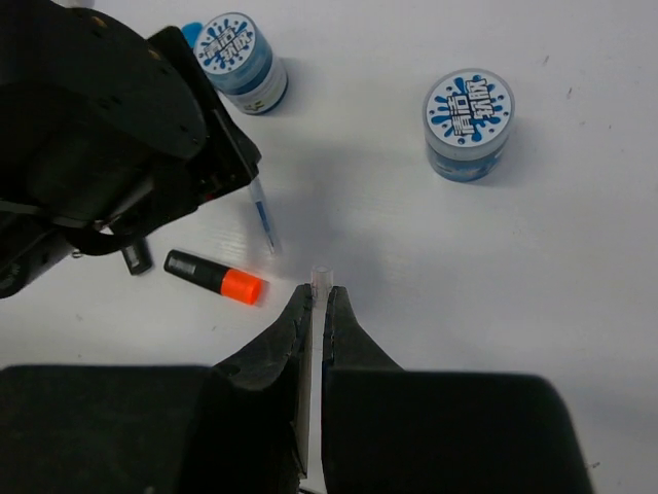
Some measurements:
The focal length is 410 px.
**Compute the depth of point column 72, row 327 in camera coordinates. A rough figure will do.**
It's roughly 0.43 metres from the lens.

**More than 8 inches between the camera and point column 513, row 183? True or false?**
True.

